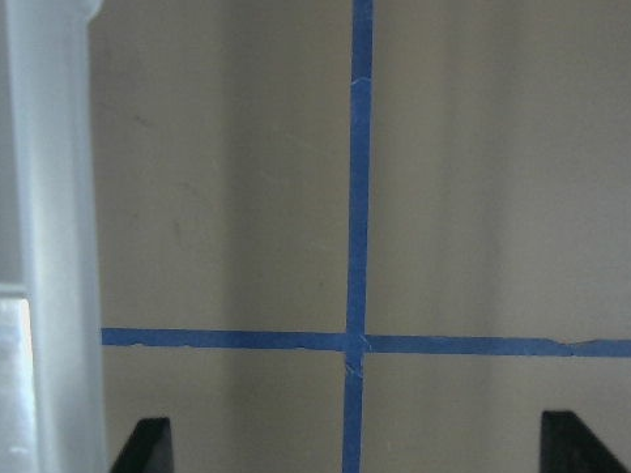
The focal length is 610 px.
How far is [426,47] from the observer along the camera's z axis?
0.292m

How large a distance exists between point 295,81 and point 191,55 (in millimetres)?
53

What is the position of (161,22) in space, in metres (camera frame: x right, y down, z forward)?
(-0.075, -0.103, 0.289)

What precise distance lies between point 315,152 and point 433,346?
122mm

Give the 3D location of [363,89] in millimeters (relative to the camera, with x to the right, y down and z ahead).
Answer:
(24, -72, 296)

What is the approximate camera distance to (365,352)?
0.329 meters

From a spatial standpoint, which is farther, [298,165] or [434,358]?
[434,358]

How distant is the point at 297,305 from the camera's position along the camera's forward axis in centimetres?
32.3

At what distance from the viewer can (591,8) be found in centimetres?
28.7

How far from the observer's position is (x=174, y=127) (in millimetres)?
301

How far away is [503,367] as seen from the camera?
0.331 meters

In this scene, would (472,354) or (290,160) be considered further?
(472,354)

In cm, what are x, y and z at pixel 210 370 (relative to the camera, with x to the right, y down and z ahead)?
(-5.7, 7.2, 33.2)

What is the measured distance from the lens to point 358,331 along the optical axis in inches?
12.84

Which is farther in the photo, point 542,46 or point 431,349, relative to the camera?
point 431,349

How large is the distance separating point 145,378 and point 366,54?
0.679 feet

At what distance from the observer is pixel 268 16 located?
11.35 inches

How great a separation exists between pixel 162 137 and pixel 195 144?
0.65 inches

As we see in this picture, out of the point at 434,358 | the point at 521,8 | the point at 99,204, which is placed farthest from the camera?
the point at 434,358

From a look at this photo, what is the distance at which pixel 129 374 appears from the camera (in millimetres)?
332

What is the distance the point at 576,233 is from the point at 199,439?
23.1 cm

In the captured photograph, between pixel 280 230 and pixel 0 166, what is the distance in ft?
0.478

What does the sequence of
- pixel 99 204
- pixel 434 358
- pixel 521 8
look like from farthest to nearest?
pixel 434 358
pixel 99 204
pixel 521 8
